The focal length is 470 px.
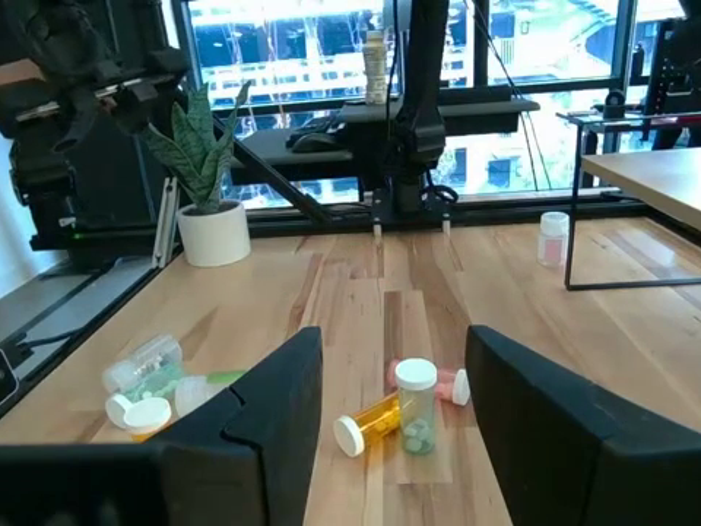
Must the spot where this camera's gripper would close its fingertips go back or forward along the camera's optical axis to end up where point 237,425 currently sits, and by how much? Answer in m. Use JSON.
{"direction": "back", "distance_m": 0.046}

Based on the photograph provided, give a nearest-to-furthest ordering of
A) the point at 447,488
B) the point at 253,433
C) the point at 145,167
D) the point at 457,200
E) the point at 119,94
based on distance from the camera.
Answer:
the point at 253,433
the point at 447,488
the point at 119,94
the point at 457,200
the point at 145,167

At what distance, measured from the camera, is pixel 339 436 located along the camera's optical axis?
0.32 metres

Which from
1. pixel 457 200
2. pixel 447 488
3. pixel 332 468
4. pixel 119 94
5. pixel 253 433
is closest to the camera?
pixel 253 433

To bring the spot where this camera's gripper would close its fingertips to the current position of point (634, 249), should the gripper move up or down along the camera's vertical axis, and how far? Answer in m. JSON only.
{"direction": "up", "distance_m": 0.037}

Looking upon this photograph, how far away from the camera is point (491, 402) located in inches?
3.54

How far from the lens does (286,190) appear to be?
28.99 inches

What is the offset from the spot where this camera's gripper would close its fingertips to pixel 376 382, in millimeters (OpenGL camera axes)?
(9, -80, -284)

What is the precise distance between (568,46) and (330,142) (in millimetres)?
2831

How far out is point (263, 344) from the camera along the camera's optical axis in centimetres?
46.2

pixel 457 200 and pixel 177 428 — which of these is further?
pixel 457 200

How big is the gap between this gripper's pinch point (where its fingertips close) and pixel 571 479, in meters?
0.05

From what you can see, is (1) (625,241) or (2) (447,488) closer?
(2) (447,488)

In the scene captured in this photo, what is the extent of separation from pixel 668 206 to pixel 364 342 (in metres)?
0.27

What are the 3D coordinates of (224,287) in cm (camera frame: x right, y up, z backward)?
(-15.8, -3.0, -59.7)

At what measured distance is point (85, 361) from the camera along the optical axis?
1.500 ft

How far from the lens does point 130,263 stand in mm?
707

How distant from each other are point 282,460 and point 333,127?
114.0cm

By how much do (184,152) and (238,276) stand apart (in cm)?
17.7

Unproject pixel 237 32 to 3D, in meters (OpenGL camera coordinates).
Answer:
(-0.696, 1.416, -2.921)

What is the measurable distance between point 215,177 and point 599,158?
46.5 centimetres

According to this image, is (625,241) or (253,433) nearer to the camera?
(253,433)

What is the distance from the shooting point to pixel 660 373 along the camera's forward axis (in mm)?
368

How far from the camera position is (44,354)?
1.512ft

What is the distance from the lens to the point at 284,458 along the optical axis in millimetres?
69

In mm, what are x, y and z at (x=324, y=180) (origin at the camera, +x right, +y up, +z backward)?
(-60, 197, -1136)

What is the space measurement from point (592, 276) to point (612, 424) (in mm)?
535
